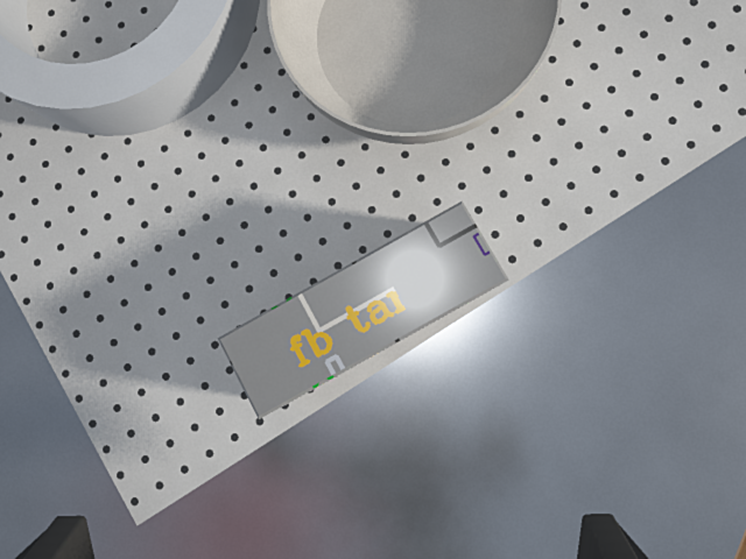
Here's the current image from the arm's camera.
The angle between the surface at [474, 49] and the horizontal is 0 degrees.
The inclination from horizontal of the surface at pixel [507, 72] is 39 degrees.
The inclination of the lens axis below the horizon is 83 degrees.
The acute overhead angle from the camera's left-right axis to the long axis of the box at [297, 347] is 29 degrees.
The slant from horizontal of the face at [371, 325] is 0 degrees.
